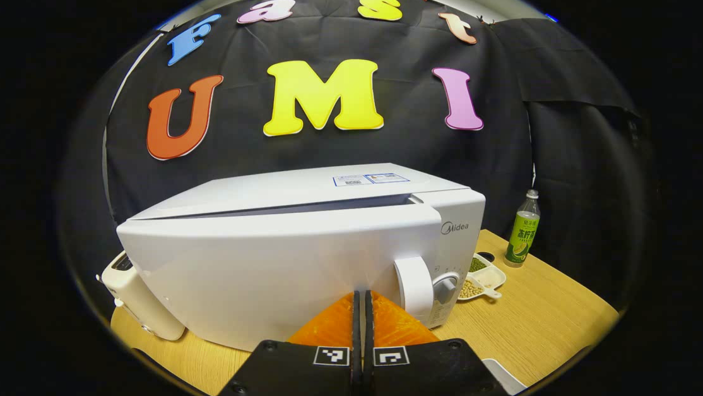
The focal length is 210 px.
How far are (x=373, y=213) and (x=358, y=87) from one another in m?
0.560

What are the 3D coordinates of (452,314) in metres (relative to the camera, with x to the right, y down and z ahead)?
(0.170, 0.226, 0.258)

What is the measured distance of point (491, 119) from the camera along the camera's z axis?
573 mm

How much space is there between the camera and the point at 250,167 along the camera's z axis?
0.507 m

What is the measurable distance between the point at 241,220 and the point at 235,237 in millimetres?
16

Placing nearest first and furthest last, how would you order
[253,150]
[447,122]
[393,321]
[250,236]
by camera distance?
[393,321] < [250,236] < [253,150] < [447,122]

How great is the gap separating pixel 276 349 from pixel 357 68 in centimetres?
70.9

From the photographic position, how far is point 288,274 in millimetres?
126

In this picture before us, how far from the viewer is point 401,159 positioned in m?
0.581

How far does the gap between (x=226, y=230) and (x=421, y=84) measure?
69.4 cm

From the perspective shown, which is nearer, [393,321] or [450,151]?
[393,321]

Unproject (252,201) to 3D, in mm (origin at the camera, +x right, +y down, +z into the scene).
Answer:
(-88, 2, 164)

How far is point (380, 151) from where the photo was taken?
22.61 inches

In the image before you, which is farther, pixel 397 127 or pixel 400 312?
pixel 397 127

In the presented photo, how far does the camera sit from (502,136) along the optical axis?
574 millimetres

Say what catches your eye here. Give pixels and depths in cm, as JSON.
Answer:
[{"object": "microwave", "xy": [293, 255], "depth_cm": 12.3}]

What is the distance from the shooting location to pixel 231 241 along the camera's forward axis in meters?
0.114

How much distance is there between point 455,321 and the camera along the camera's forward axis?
9.47 inches
